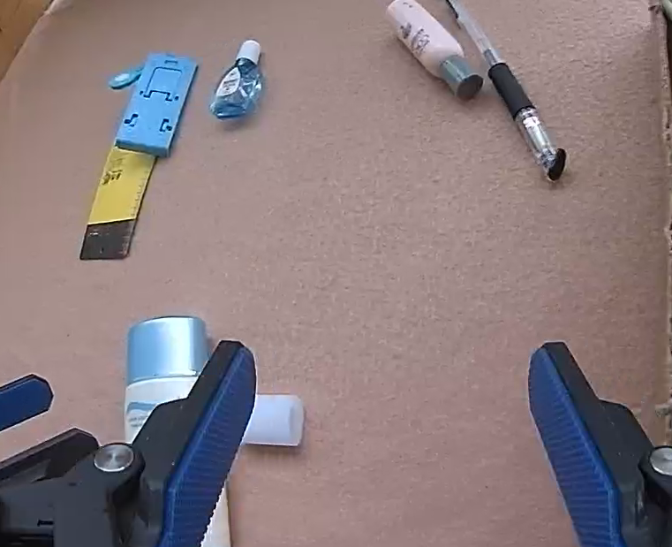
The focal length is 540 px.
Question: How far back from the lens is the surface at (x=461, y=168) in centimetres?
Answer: Estimated at 23.3 centimetres.

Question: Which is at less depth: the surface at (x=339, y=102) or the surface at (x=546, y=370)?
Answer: The surface at (x=546, y=370) is nearer the lens.

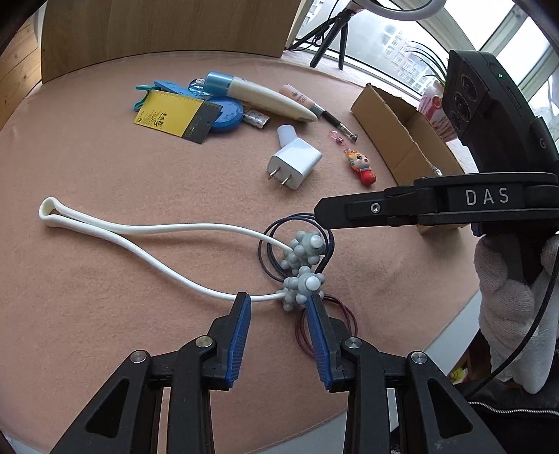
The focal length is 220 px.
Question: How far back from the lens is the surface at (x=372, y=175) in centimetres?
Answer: Estimated at 24.6 centimetres.

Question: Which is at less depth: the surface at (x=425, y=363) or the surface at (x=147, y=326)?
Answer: The surface at (x=425, y=363) is nearer the lens.

